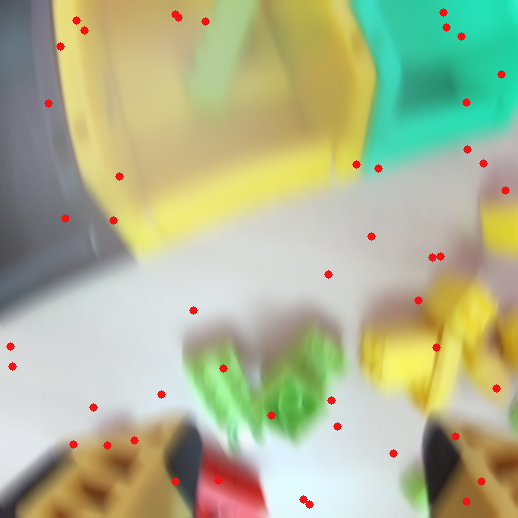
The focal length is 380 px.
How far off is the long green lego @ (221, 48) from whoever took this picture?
~0.163 m
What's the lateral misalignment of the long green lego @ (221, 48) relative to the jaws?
Left 0.045 m
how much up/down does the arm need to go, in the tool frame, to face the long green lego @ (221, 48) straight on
Up 0.098 m
